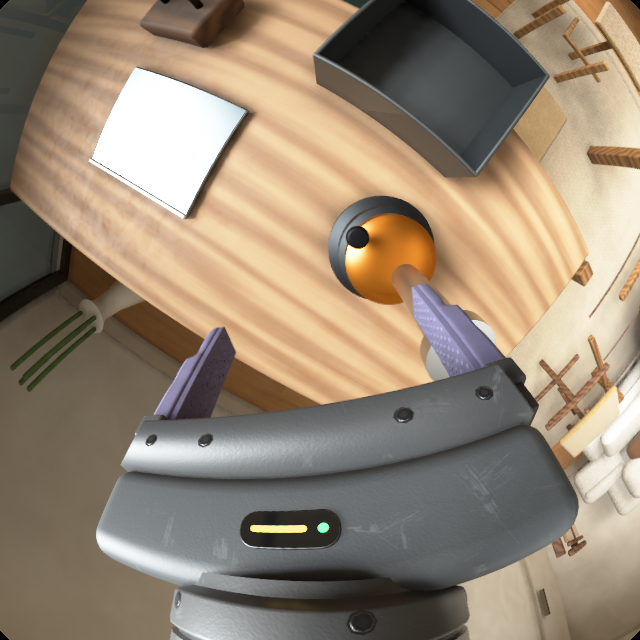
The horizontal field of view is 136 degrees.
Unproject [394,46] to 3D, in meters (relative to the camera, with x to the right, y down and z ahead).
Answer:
(0.100, -0.368, 0.217)

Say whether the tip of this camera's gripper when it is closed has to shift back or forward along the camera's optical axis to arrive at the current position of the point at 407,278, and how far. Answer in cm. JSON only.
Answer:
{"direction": "forward", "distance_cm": 5.9}

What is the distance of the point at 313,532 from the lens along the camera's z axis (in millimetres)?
36

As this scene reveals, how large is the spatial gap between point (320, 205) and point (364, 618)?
1.227ft

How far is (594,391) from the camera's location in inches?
60.95

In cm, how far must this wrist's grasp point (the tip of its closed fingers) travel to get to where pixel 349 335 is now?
28.3

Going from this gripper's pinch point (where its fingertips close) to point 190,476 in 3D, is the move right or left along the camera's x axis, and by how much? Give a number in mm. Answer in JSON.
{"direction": "left", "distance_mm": 31}

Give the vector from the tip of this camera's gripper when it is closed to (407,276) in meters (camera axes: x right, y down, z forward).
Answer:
(0.074, -0.037, 0.062)

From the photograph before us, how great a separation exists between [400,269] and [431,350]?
4.76 inches

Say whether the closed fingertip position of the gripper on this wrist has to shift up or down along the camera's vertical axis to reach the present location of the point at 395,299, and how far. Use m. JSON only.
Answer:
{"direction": "up", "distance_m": 0.025}

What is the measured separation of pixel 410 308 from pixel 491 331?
0.071m

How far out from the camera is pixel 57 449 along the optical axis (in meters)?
0.642

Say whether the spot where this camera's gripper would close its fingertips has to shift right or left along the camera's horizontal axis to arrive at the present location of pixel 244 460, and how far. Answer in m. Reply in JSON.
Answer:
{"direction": "left", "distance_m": 0.016}

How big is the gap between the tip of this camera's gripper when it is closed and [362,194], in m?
0.251

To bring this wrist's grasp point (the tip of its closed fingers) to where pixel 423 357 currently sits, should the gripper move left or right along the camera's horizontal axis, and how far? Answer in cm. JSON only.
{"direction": "right", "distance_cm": 5.7}

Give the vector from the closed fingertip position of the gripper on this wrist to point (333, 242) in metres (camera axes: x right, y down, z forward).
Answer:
(0.019, -0.103, 0.192)

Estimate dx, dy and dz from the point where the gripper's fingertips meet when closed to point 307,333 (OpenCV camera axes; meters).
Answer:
(-0.019, 0.021, 0.279)

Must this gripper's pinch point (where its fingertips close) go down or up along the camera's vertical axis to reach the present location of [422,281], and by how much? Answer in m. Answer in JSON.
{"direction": "up", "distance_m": 0.031}

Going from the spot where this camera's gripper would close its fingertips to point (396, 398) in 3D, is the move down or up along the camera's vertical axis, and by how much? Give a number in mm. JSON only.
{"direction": "down", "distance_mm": 18}

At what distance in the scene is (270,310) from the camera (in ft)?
1.360
